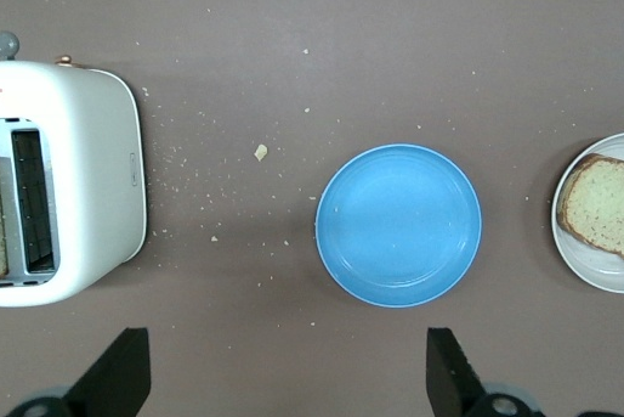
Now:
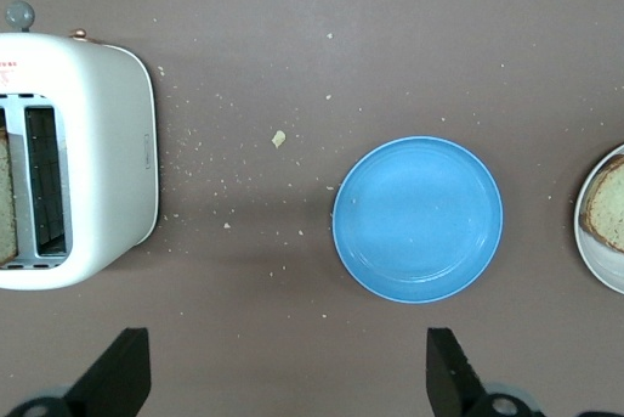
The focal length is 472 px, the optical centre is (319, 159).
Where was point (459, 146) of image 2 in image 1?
[435, 152]
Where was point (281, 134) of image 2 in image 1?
[262, 147]
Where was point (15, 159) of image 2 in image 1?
[3, 181]
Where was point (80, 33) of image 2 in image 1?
[66, 59]
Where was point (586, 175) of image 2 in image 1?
[561, 175]
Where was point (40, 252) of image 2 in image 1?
[30, 269]
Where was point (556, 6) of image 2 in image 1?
[522, 14]
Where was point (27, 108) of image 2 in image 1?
[13, 132]
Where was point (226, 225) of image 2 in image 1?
[213, 238]
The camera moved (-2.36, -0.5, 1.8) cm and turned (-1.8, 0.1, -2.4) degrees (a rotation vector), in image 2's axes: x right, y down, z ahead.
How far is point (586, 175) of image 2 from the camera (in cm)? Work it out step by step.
In image 1: (561, 175)
Lens distortion: small
Without the rotation = (561, 175) rotated by (1.8, -0.1, 2.4) degrees = (559, 170)
Shift in x = 559 − 586 = -27 px
Pixels from centre = 559 − 319 = 240 px
Depth = (focal length × move right − pixels from centre × move ahead) / shift = (472 × (-2.36) − 240 × 1.8) / (-27) = (-1113.92 − 432) / (-27) = -1545.92 / (-27) = 57.3 cm
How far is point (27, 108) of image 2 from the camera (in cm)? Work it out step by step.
In image 1: (13, 132)
Lens distortion: small
Without the rotation = (13, 132) rotated by (1.8, -0.1, 2.4) degrees = (13, 104)
Shift in x = 13 − 27 = -14 px
Pixels from centre = 13 − 319 = -306 px
Depth = (focal length × move right − pixels from centre × move ahead) / shift = (472 × (-2.36) − (-306) × 1.8) / (-14) = (-1113.92 − (-550.8)) / (-14) = -563.12 / (-14) = 40.2 cm
